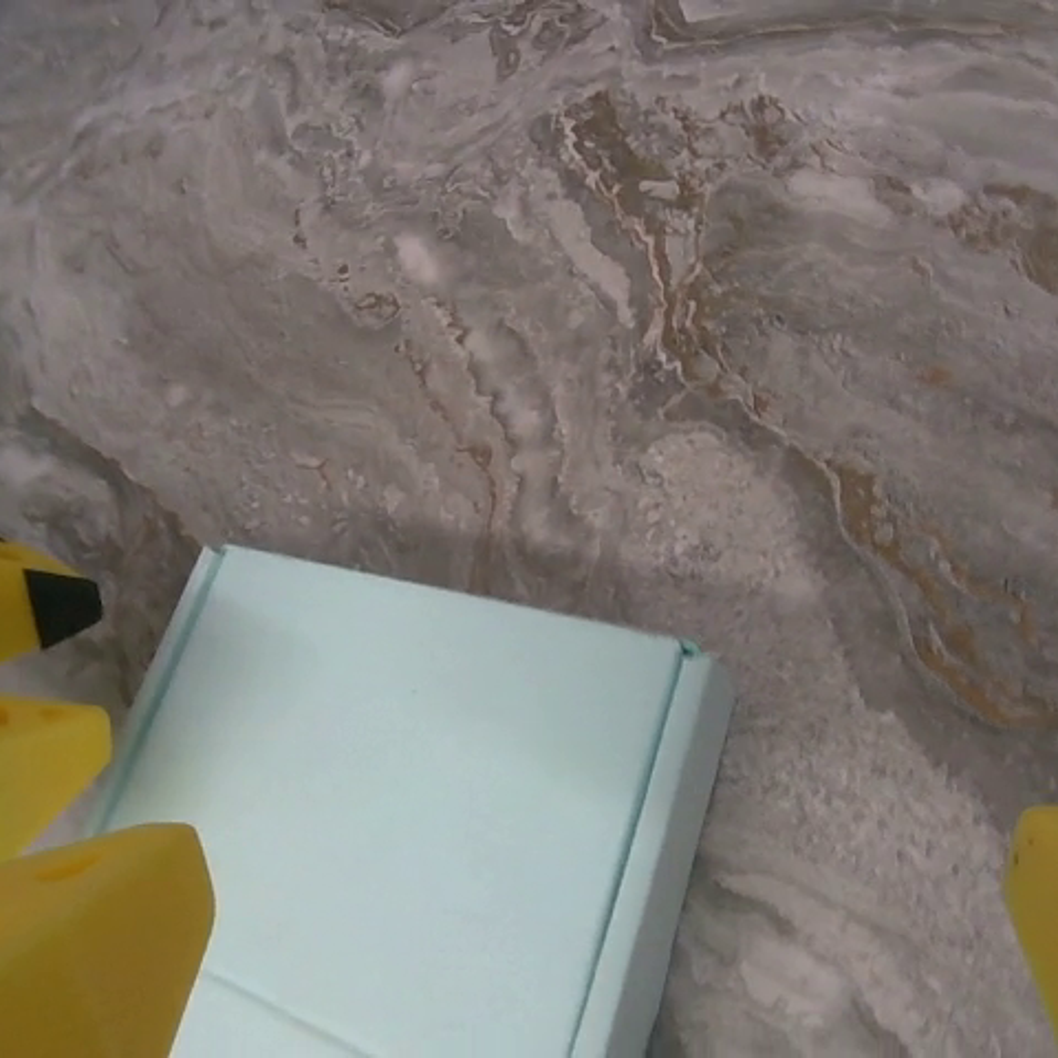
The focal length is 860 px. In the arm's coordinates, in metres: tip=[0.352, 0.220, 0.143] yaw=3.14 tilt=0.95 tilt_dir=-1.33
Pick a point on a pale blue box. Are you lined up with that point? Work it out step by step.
Pale blue box: at (446, 792)
Going straight down, the gripper lands at: (783, 910)
Error right in the picture ≈ -0.067 m
Error up in the picture ≈ 0.025 m
Picture right, in the arm's axes = (cos(yaw), sin(yaw)) = (cos(3.14), sin(3.14)) = (-1.000, 0.002)
Picture up, in the arm's axes = (-sin(yaw), cos(yaw)) = (-0.002, -1.000)
Move = error right × picture right + error up × picture up = -0.067 × (-1.000, 0.002) + 0.025 × (-0.002, -1.000) = (0.067, -0.025) m
Goal = tip + move = (0.352, 0.220) + (0.067, -0.025) = (0.419, 0.195) m
Length of the move = √(0.067² + (-0.025)²) = 0.072 m
Lined up (within 0.02 m)? 0.072 ≥ 0.02, so no
